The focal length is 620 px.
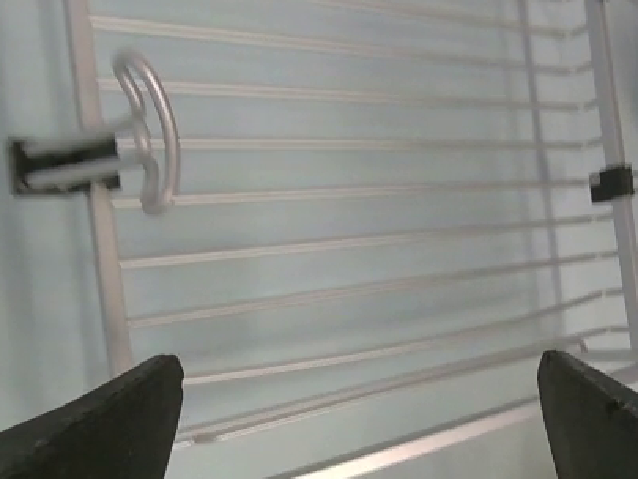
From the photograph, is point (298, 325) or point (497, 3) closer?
point (298, 325)

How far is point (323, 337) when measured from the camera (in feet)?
1.075

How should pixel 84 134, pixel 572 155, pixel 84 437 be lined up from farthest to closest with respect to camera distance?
pixel 572 155 → pixel 84 134 → pixel 84 437

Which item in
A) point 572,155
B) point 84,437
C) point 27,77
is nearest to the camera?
point 84,437

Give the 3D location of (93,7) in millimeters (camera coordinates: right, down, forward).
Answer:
(-102, -105, 298)

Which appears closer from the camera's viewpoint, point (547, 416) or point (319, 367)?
point (547, 416)

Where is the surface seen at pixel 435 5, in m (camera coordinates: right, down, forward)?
(0.074, -0.147, 0.396)

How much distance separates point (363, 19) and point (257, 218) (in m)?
0.139

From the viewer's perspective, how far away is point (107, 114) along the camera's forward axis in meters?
0.292

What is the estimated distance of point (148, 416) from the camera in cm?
13.1

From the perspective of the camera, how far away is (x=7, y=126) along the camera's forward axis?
0.899 ft

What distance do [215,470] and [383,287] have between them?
5.28 inches

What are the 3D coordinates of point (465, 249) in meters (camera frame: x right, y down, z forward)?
(0.092, 0.007, 0.382)

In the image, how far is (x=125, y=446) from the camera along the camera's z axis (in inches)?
4.67

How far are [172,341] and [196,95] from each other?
0.396 ft

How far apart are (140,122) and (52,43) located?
0.133 meters

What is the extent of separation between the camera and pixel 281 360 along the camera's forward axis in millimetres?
315

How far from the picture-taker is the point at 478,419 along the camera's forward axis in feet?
0.867

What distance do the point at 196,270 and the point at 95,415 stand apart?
19.5 cm

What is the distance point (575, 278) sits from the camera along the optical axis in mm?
427

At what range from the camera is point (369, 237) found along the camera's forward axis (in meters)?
0.349

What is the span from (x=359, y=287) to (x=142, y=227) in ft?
0.392

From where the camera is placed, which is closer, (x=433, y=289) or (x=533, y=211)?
(x=433, y=289)
